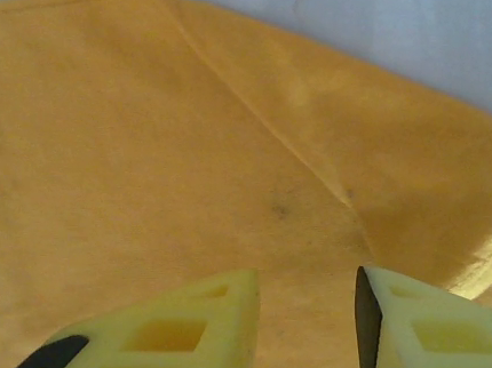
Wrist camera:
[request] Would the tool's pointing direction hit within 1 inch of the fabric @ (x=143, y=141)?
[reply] nope
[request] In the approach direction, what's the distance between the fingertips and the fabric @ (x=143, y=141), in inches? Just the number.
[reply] 1.7
